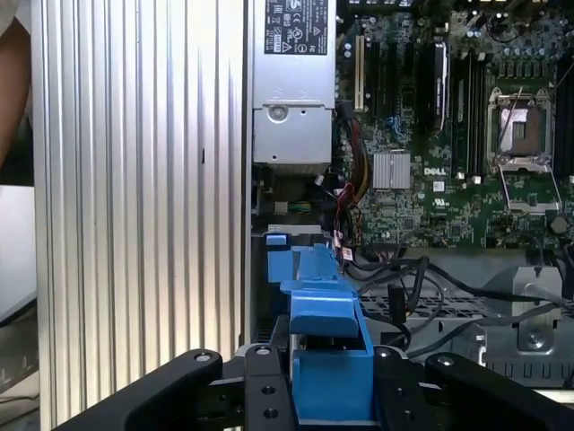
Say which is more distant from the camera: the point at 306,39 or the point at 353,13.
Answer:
point at 353,13
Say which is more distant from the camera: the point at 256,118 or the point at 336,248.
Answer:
point at 336,248
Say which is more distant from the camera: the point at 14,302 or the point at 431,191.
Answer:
point at 14,302
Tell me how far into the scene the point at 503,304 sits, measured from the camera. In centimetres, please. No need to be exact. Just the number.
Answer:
36
